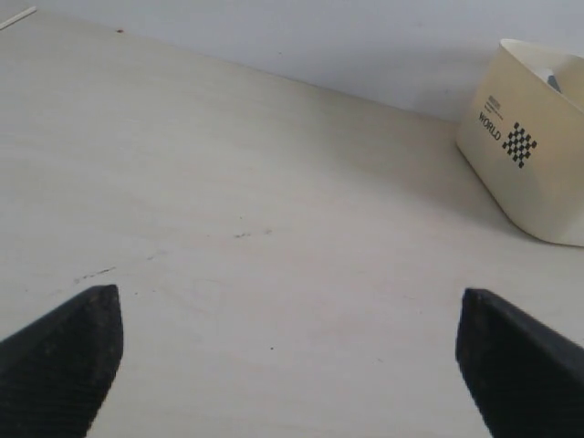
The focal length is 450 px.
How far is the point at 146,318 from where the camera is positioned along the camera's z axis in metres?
0.31

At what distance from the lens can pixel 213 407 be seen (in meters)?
0.27

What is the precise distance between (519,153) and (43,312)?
18.73 inches

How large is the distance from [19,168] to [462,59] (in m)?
0.56

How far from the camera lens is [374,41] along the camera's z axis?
63.0 centimetres

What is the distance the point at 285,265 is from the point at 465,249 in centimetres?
19.4

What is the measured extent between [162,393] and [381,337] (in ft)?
0.54

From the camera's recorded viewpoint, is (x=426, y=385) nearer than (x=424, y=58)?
Yes

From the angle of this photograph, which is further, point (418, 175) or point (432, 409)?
point (418, 175)

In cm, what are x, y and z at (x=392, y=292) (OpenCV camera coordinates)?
(8.7, 7.9, 38.2)

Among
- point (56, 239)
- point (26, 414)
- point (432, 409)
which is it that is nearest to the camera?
point (26, 414)

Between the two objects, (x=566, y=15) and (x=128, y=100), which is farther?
(x=566, y=15)

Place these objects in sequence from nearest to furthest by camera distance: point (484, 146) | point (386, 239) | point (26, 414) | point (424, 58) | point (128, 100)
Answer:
point (26, 414), point (386, 239), point (128, 100), point (484, 146), point (424, 58)

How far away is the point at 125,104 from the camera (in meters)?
0.51

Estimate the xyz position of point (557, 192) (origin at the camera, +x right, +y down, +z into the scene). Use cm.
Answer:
(26.9, -0.7, 45.8)

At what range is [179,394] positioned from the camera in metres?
0.28

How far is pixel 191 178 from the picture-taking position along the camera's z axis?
436mm

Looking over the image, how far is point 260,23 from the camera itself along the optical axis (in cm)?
62.9

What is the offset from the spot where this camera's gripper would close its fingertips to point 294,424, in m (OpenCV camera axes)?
(0.001, 0.107, 0.158)

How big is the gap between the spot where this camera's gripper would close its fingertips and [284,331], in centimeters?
21.7

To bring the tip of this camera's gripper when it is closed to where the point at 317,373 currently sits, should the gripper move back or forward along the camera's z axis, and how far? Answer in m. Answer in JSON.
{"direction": "forward", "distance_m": 0.188}

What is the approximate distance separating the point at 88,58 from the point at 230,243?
34.7 cm

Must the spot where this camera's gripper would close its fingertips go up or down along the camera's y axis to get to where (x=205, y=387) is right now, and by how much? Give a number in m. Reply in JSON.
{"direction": "down", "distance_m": 0.086}

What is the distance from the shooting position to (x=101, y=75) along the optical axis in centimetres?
54.6

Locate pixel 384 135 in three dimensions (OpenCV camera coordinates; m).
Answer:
(0.127, -0.085, 0.605)

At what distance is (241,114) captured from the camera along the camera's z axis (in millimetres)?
556
